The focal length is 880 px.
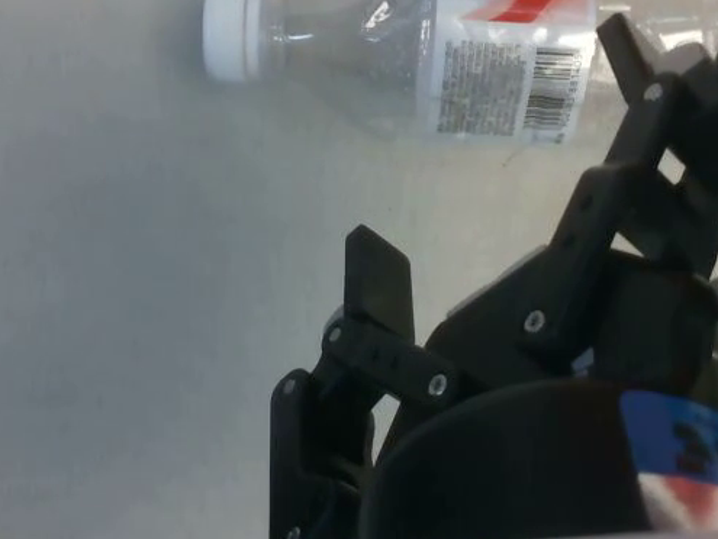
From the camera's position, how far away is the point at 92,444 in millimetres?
464

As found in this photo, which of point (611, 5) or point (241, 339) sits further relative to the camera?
point (241, 339)

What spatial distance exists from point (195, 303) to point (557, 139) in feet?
0.636

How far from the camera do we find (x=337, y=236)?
1.265ft

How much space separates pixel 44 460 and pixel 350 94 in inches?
10.97

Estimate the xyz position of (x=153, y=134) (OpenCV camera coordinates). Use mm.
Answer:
(-82, -54, 354)

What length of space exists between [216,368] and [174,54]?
0.163m

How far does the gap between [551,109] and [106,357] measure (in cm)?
25.3

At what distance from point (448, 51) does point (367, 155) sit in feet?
0.322

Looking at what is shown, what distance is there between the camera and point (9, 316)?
411 mm

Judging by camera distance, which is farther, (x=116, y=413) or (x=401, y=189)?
(x=116, y=413)

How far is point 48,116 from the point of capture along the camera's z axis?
13.74 inches

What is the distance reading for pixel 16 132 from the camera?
353 mm

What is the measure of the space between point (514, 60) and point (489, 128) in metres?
0.025

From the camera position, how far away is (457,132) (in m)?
0.285

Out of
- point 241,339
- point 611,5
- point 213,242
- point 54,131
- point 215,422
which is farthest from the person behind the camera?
point 215,422

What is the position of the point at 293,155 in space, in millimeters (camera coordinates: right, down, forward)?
(-27, -47, 361)

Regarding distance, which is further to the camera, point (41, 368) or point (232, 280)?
point (41, 368)

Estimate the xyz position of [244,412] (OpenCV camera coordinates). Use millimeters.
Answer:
(-58, 73, 451)

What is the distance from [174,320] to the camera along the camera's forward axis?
41.4 cm

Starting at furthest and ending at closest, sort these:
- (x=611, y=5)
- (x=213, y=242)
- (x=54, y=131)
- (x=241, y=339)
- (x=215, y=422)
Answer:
(x=215, y=422), (x=241, y=339), (x=213, y=242), (x=54, y=131), (x=611, y=5)

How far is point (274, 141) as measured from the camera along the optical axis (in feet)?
1.171

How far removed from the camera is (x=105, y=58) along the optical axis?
33.5 cm
